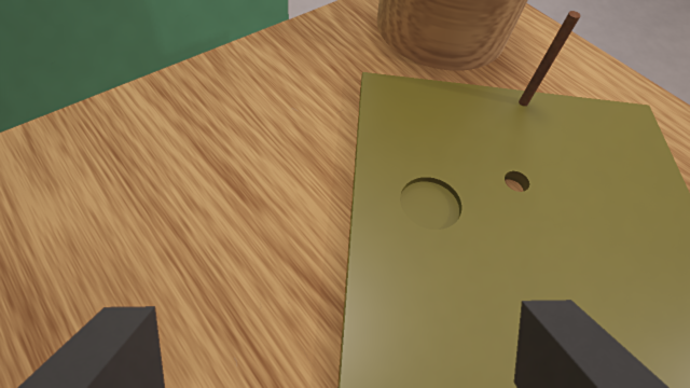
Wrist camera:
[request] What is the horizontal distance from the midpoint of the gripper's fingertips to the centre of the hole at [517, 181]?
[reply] 15.8cm.
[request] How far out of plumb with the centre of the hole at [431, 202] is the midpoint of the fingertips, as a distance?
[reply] 11.3cm.
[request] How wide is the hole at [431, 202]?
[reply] 3.4cm.
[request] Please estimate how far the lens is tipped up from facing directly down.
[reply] 34°.
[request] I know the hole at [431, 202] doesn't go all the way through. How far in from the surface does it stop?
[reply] 0.4cm.
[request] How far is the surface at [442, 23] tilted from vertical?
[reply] 1°.
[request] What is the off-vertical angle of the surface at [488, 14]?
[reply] 1°.
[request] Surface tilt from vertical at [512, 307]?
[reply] 90°.
